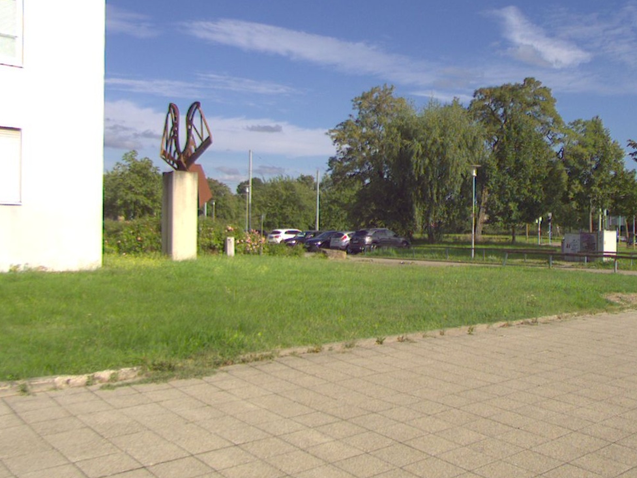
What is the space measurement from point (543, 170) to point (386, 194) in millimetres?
12144

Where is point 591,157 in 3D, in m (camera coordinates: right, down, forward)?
(23.48, -6.73, 53.55)

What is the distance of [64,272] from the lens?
1301cm

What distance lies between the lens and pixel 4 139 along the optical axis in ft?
45.1

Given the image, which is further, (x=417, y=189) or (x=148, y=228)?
(x=417, y=189)

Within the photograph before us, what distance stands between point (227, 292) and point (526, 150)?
3773 centimetres

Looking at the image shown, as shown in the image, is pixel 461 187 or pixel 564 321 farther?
pixel 461 187

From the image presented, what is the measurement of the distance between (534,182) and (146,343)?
4159 cm

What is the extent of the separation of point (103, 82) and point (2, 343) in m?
9.37

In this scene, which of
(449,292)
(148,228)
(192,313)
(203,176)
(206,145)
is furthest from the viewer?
(148,228)

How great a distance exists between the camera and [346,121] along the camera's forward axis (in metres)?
56.2

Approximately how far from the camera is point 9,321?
779 cm

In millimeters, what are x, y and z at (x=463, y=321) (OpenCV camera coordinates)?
(1978, 1074, 8608)

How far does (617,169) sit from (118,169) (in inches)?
1554

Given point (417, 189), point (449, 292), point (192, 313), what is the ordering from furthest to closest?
point (417, 189)
point (449, 292)
point (192, 313)

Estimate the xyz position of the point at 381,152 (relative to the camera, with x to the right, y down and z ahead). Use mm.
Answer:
(5687, -7420, 57433)

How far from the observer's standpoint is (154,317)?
8.09m

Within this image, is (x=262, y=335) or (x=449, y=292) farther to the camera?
(x=449, y=292)

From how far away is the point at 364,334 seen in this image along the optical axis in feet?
24.8

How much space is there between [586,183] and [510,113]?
1364 centimetres

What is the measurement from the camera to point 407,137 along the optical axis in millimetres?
47231

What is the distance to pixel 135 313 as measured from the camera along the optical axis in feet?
28.1

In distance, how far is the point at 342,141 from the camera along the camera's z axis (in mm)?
54755
